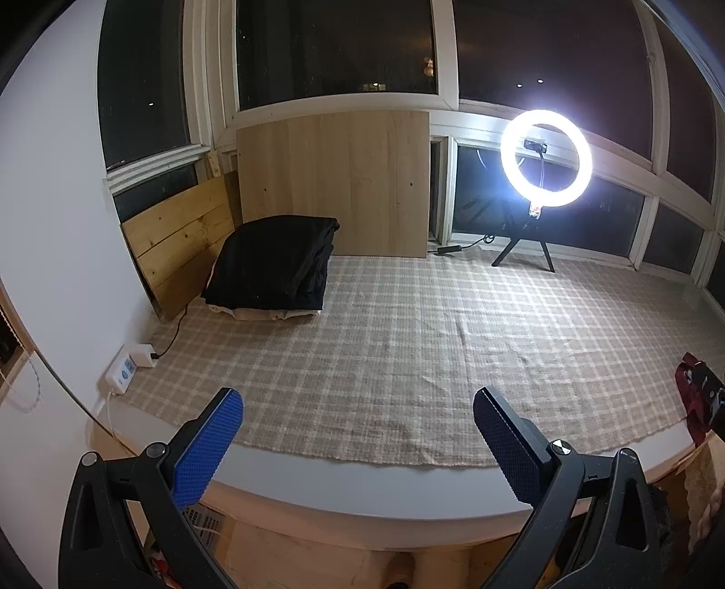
Input: Based on this photo, what's the distance between the spot at pixel (403,392) and the cloth at (408,344)? Not visible? Then just say 'skip'.
Output: ~107 millimetres
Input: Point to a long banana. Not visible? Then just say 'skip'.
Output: skip
Input: Could you figure out which of the spot at pixel (368,490) and the spot at pixel (309,109) is farther away?
Output: the spot at pixel (309,109)
